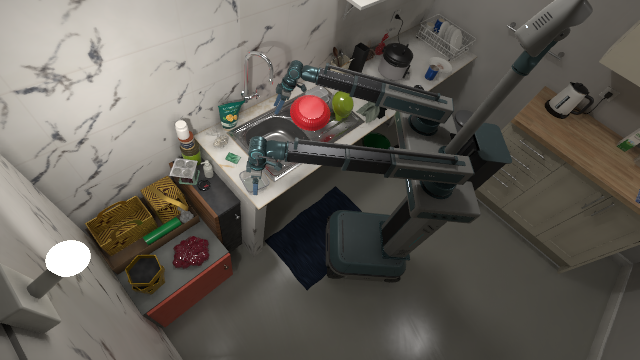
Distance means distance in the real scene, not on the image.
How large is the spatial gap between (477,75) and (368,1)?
1591 millimetres

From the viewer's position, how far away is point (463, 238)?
2.716 metres

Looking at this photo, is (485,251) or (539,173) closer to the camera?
(539,173)

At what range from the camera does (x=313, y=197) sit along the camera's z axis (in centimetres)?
265.8

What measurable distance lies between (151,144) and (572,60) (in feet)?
9.531

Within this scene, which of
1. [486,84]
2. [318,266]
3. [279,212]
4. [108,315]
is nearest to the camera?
[108,315]

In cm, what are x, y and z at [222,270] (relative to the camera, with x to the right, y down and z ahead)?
(-59.7, 55.5, 195.2)

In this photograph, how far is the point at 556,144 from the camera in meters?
2.182

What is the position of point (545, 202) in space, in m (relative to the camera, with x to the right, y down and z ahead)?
(1.743, 0.174, 2.463)

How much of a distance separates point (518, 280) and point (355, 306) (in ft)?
4.640

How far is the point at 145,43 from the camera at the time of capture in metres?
1.233

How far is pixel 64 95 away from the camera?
115.5 centimetres

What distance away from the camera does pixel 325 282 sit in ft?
7.530

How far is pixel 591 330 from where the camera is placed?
8.132ft

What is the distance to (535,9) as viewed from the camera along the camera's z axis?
7.719 feet

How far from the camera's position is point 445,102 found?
1.397m

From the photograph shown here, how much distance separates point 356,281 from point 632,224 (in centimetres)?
187.5

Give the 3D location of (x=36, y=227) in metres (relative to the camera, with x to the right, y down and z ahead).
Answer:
(-0.832, 0.139, 0.935)

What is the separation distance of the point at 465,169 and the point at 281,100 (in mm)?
849

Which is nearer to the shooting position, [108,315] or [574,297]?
[108,315]

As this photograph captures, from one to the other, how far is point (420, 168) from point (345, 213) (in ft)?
3.968

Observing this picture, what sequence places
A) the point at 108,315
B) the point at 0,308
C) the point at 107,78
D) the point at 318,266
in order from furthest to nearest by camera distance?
the point at 318,266 → the point at 107,78 → the point at 108,315 → the point at 0,308
